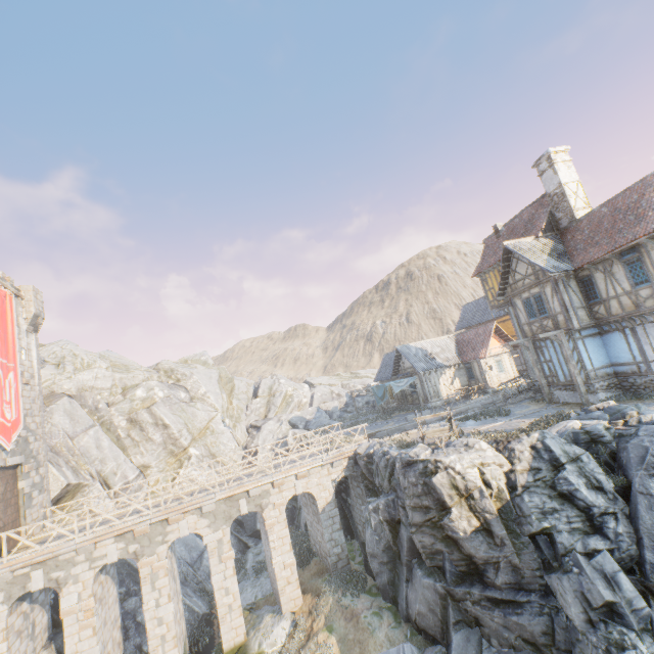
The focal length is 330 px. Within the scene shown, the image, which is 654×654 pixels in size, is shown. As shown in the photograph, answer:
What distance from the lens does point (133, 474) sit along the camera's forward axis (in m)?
27.0

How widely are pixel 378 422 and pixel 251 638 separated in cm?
1715

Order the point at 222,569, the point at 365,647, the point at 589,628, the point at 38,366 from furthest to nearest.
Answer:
the point at 38,366, the point at 222,569, the point at 365,647, the point at 589,628

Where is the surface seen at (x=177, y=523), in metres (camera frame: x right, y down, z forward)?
(-7.45, 9.78, 16.27)

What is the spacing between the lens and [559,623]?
1005cm

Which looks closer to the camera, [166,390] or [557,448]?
[557,448]

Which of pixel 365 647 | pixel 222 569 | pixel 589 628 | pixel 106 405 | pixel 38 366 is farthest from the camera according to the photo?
pixel 106 405

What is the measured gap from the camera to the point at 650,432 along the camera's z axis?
10797 mm

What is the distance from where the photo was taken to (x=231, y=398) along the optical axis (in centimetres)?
4012

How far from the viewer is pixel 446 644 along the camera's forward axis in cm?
1265

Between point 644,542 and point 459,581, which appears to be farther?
point 459,581

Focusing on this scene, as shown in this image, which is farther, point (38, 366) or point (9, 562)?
point (38, 366)

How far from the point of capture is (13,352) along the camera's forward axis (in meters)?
18.1

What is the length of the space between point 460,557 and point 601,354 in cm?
1319

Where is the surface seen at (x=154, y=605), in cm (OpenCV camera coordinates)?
(-799, 1293, 1518)

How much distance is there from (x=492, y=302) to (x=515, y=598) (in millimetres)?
19455

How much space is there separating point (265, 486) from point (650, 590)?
15.4m

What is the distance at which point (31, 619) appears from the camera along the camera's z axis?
15.1 meters

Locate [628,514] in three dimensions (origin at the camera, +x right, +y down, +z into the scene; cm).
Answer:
(957, 594, 1036)

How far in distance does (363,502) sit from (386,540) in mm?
4526

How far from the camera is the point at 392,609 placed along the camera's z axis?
1517 cm

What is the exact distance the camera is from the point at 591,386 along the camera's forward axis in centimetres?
1717

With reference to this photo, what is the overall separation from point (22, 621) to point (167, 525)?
6743mm
